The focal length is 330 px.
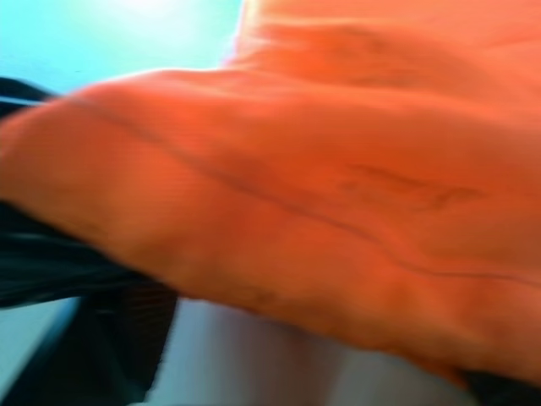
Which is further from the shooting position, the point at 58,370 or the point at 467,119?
the point at 467,119

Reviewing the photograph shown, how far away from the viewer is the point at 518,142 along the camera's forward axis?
7.3 cm

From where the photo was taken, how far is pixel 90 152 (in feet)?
0.18

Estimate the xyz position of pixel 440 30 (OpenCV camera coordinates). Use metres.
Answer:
(0.054, -0.053, 0.102)

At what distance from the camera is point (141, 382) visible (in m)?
0.06

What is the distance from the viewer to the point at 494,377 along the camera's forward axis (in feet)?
0.20

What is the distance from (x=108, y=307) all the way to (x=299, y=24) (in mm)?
82

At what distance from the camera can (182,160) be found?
58 mm

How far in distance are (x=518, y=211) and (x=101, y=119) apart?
8.2 cm

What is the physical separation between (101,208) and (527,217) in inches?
3.20

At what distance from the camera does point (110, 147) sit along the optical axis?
57mm

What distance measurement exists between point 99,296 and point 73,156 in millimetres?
24

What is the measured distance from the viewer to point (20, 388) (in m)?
0.05

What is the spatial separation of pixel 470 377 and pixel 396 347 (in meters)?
0.02

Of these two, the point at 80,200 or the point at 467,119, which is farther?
the point at 467,119

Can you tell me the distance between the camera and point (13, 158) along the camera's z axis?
2.04 inches

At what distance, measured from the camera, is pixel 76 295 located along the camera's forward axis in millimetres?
56

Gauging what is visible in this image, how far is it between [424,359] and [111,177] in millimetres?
66

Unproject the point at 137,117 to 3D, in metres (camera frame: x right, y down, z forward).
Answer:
(-0.022, -0.015, 0.058)

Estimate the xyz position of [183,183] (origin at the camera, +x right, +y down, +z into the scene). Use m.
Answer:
(-0.014, -0.003, 0.058)
